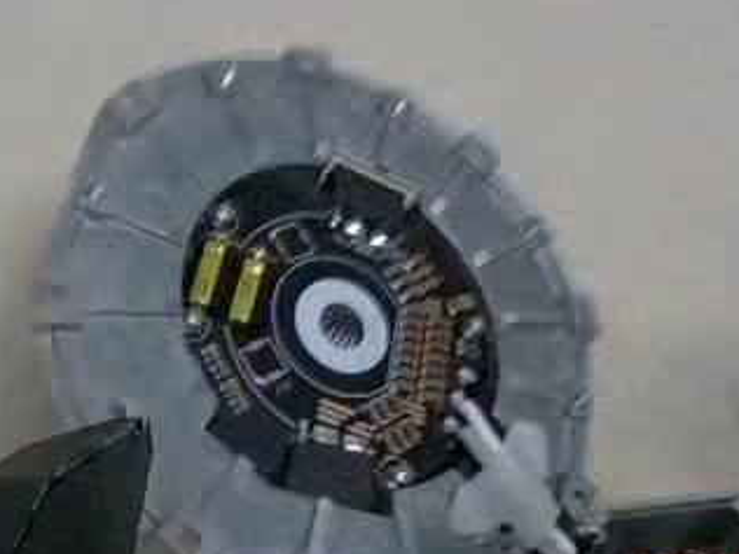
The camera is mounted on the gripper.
Give me the depth of the point at (x=733, y=506). Give it in m. Format: JSON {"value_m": 0.150}
Which is closer to the camera if you compare the round silver-grey lid at pixel (x=316, y=403) and the point at (x=541, y=230)? Format: JSON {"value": "round silver-grey lid at pixel (x=316, y=403)"}
Roughly how far is the point at (x=733, y=506) from the round silver-grey lid at pixel (x=316, y=403) in the actual scene? Give it in m. Format: JSON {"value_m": 0.072}
Q: distance between the point at (x=541, y=230) and the point at (x=438, y=510)? Give it in m. Format: JSON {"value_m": 0.057}
How far is the point at (x=316, y=218) from where the picture was taken? Give it in m. Format: JSON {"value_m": 0.149}
Tell me the distance from the camera to the point at (x=438, y=510). Give it in m. Format: JSON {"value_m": 0.130}
What distance separates the point at (x=272, y=183) from the camera? Give it in m. Format: JSON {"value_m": 0.146}
Along the viewing direction, how far away is the point at (x=691, y=223)? Give it in m. Format: JSON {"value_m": 0.238}
